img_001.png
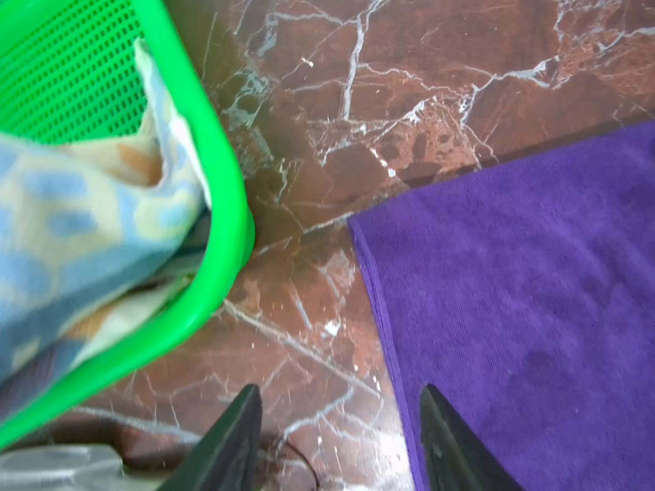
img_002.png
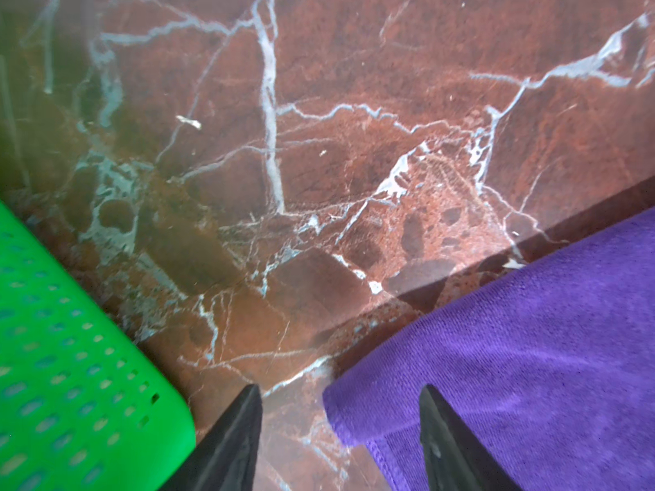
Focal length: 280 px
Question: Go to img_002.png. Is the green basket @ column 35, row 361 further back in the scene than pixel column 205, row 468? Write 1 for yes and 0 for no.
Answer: 1

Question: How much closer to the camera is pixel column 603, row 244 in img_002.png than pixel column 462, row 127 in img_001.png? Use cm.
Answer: 9.8

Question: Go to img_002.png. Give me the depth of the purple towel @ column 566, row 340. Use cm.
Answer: 11.2

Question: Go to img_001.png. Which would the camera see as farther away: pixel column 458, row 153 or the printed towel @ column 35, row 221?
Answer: pixel column 458, row 153

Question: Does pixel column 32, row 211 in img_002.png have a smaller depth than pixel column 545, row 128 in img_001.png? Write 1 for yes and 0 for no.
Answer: 1

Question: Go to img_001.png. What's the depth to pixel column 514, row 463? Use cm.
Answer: 18.3

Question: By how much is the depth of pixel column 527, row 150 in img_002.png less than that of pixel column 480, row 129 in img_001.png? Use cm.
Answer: 8.9

